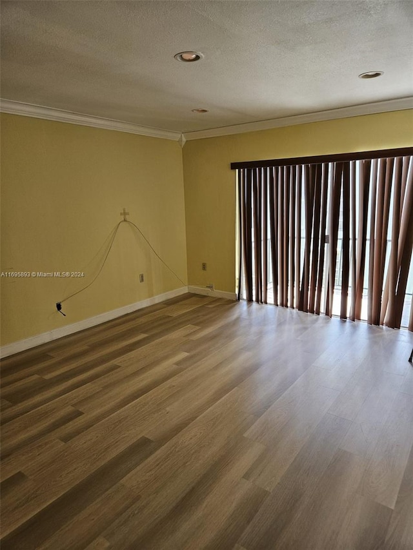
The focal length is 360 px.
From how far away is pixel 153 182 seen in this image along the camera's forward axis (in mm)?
4840

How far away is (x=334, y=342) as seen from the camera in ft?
11.8

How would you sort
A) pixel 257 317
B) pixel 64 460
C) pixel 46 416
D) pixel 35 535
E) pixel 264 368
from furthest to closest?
pixel 257 317 > pixel 264 368 > pixel 46 416 > pixel 64 460 > pixel 35 535

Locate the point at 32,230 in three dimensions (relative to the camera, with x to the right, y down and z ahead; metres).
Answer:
(-1.74, -0.44, 3.57)

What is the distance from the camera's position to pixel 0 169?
327cm

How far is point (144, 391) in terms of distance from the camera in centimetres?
282

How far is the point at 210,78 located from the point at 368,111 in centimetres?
195

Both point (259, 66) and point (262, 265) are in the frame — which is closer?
point (259, 66)

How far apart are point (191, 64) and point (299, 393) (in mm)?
2446

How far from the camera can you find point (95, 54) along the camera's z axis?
214 cm

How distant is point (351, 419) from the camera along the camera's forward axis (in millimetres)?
2393

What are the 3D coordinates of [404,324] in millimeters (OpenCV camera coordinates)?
(2182, 539, 3930)

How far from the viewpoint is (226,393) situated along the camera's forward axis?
2750mm

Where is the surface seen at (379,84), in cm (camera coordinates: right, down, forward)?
(143, -157, 294)

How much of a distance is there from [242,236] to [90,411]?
3.07 meters

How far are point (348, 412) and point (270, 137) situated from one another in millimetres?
3303

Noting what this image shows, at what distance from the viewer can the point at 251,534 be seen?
5.32 ft

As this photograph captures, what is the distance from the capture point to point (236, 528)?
5.42 ft

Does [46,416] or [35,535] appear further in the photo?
[46,416]

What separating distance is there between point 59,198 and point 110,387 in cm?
209

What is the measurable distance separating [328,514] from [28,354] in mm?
3003

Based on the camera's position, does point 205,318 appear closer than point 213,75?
No

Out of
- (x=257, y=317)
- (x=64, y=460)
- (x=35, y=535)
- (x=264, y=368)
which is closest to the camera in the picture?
(x=35, y=535)
